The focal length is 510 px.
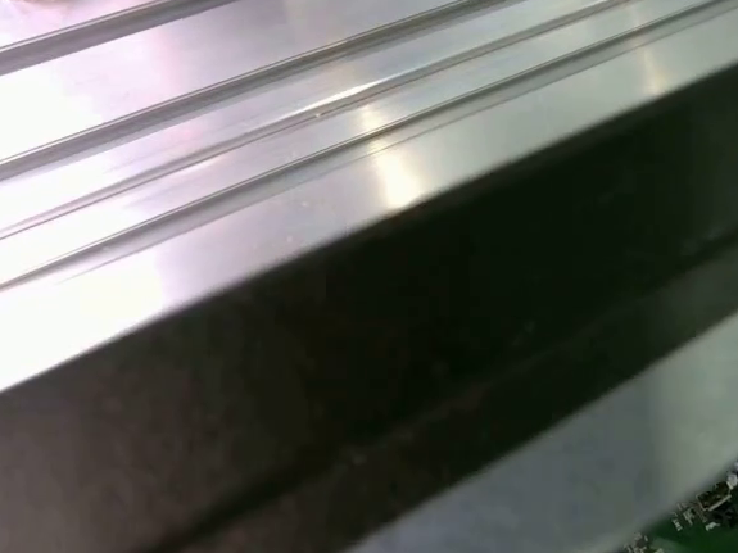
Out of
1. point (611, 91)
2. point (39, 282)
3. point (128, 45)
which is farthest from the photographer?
point (611, 91)

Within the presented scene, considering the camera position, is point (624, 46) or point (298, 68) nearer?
point (298, 68)

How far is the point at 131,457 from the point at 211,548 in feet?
0.276

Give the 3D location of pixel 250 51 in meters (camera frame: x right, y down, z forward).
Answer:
(-0.046, -0.088, 0.200)

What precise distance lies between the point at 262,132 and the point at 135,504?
0.523 ft

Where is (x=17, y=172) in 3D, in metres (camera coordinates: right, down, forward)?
(-0.124, -0.037, 0.177)

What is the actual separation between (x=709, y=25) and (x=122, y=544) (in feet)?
1.118

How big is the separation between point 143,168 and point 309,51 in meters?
0.080

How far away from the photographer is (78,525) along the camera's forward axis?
20.1cm

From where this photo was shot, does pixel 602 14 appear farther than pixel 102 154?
Yes

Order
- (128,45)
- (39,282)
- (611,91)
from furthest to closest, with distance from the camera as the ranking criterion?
(611,91)
(128,45)
(39,282)

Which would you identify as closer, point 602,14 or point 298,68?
point 298,68

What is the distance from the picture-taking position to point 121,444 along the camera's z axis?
0.208m

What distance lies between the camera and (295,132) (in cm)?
19.8

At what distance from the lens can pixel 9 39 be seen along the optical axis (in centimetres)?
18.4

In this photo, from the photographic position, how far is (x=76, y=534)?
0.658ft

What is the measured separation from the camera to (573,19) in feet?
0.740

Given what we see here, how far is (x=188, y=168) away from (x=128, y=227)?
0.099ft

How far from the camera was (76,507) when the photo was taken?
7.99 inches

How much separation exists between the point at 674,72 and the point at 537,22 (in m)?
0.064

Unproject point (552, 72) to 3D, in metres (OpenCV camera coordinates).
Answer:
(0.080, -0.088, 0.221)

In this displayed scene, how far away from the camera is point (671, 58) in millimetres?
225

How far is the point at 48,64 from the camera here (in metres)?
0.185
